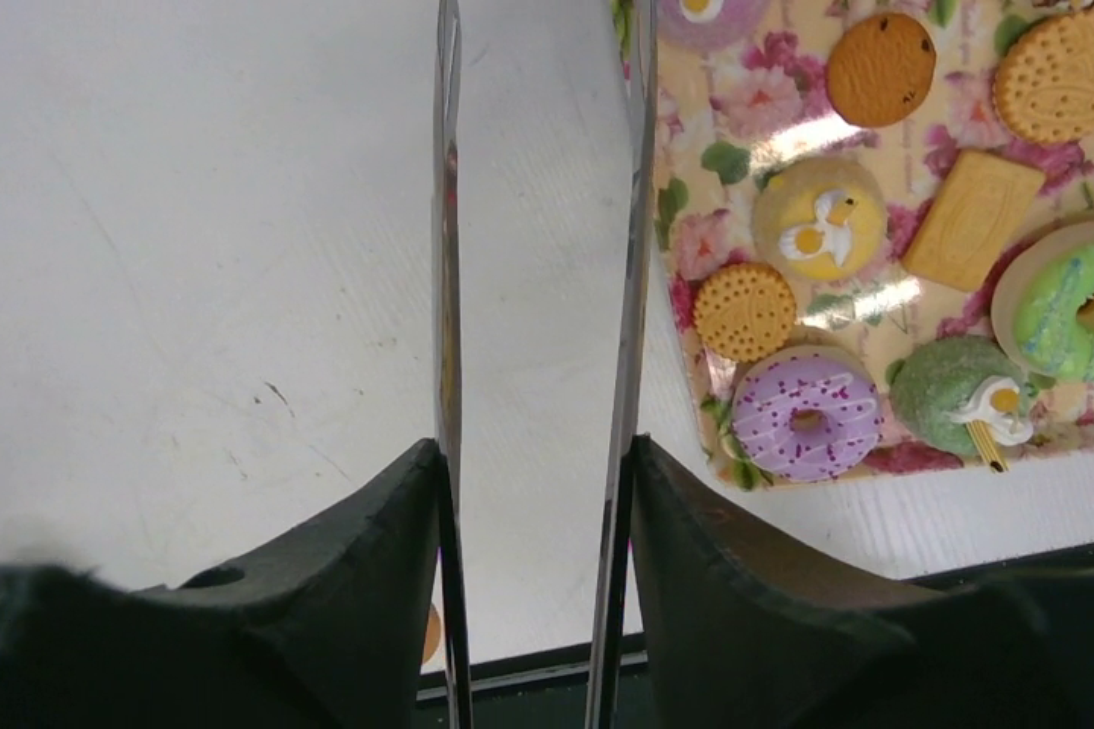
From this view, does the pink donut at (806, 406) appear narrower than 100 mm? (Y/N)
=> Y
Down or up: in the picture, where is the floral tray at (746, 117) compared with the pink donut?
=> up
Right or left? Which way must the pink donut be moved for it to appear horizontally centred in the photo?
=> left
